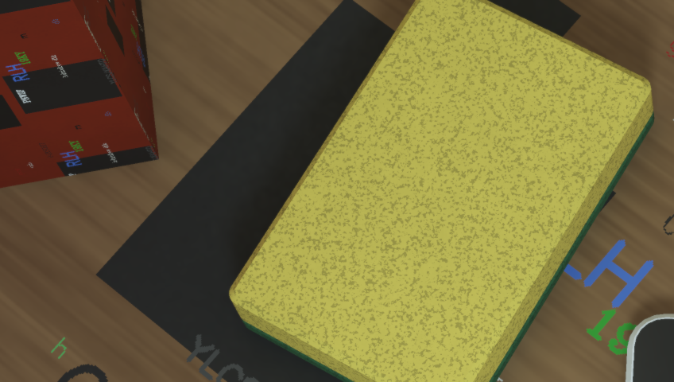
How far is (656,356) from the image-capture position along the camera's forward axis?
75.4 centimetres

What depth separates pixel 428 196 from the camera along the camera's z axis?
764 millimetres

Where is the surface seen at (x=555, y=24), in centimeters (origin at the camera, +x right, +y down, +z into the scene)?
(6.3, -4.8, 80.5)

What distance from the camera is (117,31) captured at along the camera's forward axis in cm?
77.2

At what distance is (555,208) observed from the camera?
29.80 inches

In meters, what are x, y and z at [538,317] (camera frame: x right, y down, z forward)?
(0.056, 0.035, 0.772)

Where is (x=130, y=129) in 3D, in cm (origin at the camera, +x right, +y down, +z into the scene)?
(-5.8, -1.7, 78.5)

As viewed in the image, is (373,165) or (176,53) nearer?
(373,165)

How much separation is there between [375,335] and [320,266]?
26mm

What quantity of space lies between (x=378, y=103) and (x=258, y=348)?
0.076 meters

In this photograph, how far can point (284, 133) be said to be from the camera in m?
0.805

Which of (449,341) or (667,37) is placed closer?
(449,341)

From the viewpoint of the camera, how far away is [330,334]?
75.3 centimetres

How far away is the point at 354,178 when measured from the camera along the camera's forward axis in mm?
769

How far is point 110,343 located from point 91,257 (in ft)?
0.089

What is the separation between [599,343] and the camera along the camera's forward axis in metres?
0.767

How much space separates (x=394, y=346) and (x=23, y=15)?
134 millimetres

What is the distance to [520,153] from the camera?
2.508 feet

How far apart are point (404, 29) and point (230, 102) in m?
0.060

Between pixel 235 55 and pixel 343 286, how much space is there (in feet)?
0.306
